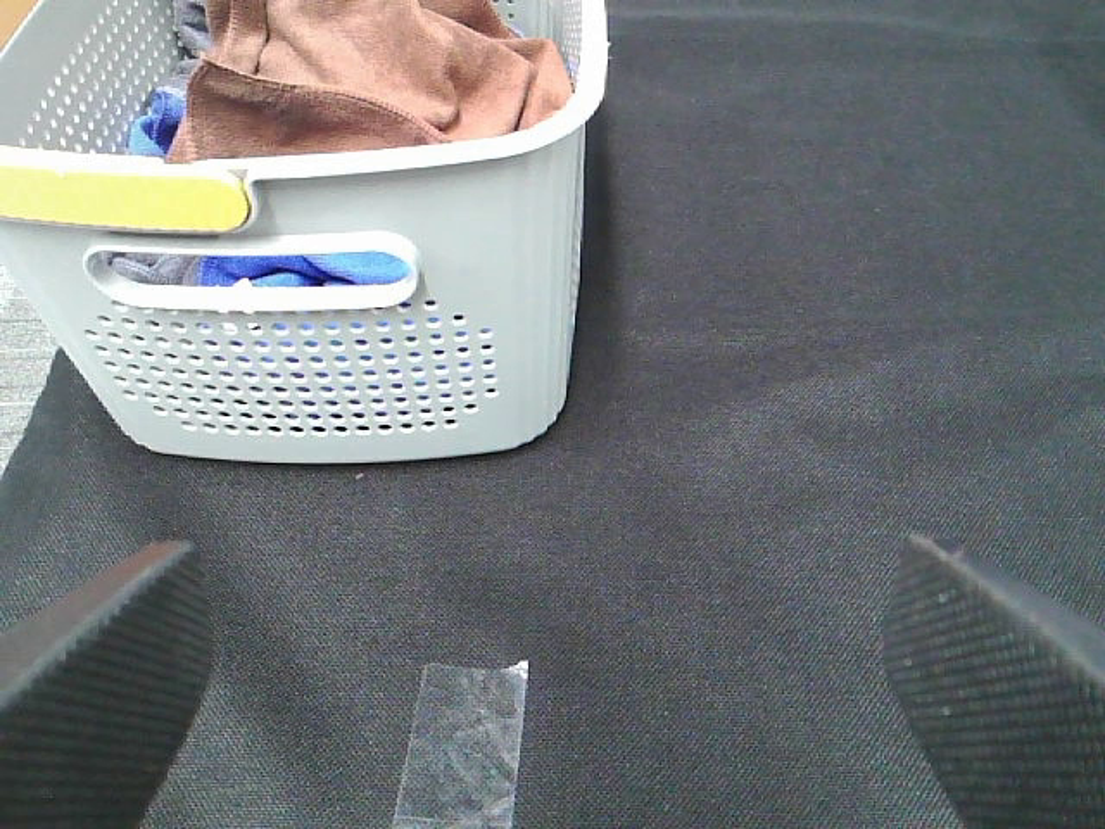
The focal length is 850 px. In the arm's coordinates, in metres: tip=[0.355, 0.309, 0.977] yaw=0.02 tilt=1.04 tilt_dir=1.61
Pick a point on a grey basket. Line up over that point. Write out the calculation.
Grey basket: pixel (503, 294)
Spot straight below the gripper: below the image
Offset right in the image ≈ -0.018 m
Offset up in the image ≈ 0.185 m
Image right, in the arm's axes = (cos(yaw), sin(yaw)) = (cos(0.02), sin(0.02)) = (1.000, 0.020)
Image up, in the arm's axes = (-sin(yaw), cos(yaw)) = (-0.020, 1.000)
Move = offset right * image right + offset up * image up = -0.018 * (1.000, 0.020) + 0.185 * (-0.020, 1.000) = (-0.022, 0.185) m
Target = tip + move = (0.355, 0.309) + (-0.022, 0.185) = (0.333, 0.494) m
Distance to move = sqrt((-0.022)^2 + 0.185^2) = 0.186 m
Lined up before the move (within 0.02 m)? 0.186 >= 0.02, so no
